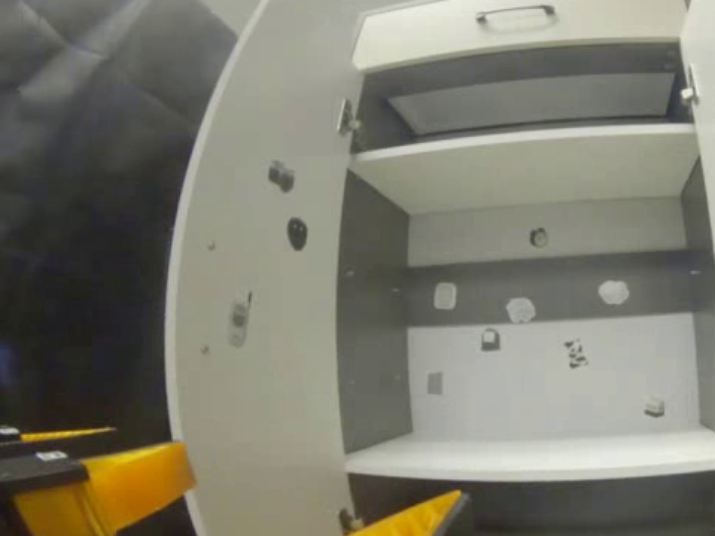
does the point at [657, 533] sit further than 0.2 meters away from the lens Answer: yes
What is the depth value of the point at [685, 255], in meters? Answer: I'd say 0.617 meters.
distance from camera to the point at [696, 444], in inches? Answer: About 16.7 inches.
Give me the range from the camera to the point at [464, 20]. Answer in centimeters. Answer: It's about 59.3 centimeters away.
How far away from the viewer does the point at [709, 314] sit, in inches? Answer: Maybe 19.3 inches.
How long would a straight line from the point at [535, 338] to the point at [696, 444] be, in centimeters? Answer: Somewhere around 32.5 centimeters.
